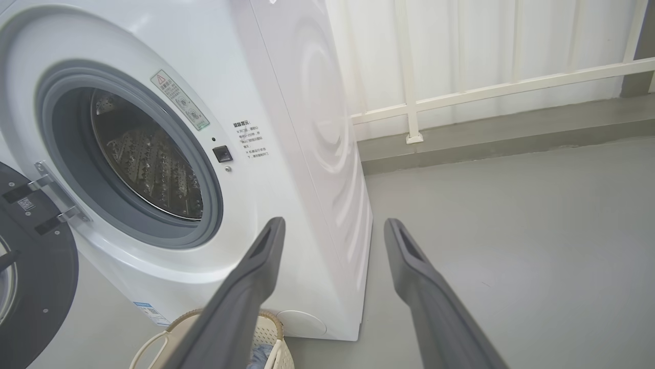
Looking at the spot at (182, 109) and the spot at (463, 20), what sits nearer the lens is the spot at (182, 109).
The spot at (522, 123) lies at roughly 1.070 metres from the camera.
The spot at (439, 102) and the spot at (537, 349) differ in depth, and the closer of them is the spot at (537, 349).
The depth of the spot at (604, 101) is 1.037 metres.
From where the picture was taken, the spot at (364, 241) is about 0.721 metres away.
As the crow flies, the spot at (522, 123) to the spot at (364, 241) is 0.933 metres.
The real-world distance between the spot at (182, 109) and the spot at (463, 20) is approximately 1.111 metres.
